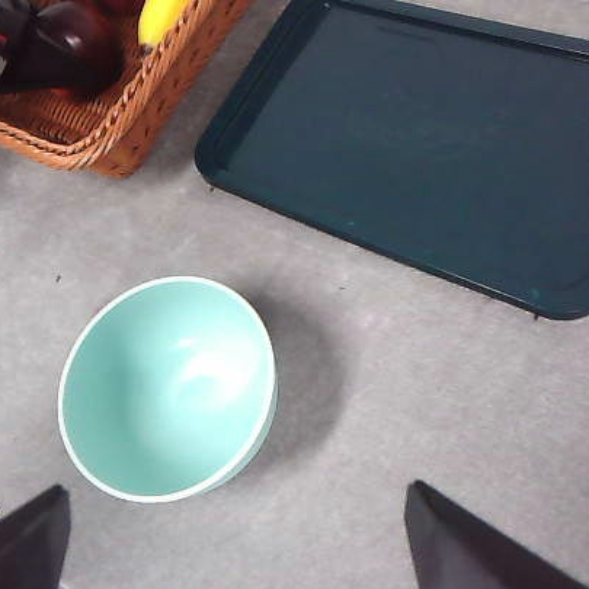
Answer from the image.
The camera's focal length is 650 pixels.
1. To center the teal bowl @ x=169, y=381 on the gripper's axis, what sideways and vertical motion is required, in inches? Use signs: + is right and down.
-1.6, 3.5
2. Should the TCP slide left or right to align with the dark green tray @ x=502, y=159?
right
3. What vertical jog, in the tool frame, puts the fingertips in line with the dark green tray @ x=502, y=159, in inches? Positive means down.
-1.4
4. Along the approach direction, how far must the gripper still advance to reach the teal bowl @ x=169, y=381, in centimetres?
25.2
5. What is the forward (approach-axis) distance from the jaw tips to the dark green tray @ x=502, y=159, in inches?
11.1
